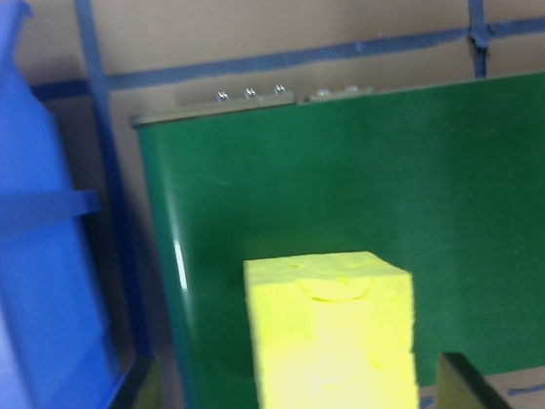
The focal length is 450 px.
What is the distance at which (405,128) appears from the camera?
0.26 metres

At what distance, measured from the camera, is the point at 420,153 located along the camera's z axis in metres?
0.26

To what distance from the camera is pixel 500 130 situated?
0.854ft

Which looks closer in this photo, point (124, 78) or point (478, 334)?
point (478, 334)

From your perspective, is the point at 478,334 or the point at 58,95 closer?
the point at 478,334

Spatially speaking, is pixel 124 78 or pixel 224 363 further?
pixel 124 78

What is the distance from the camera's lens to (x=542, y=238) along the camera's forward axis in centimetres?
26.5

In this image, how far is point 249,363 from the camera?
0.26m

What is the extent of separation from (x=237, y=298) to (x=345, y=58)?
0.19m

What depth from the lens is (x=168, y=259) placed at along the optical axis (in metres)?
0.26

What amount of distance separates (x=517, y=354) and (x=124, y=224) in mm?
265

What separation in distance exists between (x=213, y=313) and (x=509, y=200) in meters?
0.18

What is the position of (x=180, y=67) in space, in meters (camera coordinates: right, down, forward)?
(-0.066, -0.098, 0.323)

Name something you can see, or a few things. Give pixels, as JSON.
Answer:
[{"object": "yellow block", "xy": [331, 339]}]

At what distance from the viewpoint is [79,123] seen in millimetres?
323

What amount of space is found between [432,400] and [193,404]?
184 mm

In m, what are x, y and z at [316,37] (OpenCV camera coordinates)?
(0.031, -0.119, 0.323)

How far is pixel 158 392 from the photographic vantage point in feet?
0.46
